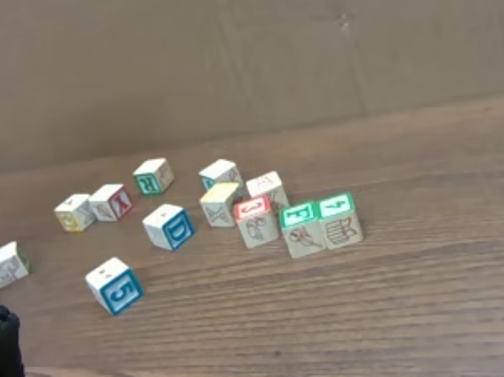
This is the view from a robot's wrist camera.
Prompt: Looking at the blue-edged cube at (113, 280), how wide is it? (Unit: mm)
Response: 32 mm

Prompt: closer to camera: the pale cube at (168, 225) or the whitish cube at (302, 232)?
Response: the whitish cube

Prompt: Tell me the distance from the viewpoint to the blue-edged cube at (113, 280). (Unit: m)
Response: 0.440 m

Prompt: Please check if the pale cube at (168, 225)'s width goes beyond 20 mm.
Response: yes

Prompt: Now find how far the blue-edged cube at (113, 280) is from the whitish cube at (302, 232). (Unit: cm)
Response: 15.9 cm

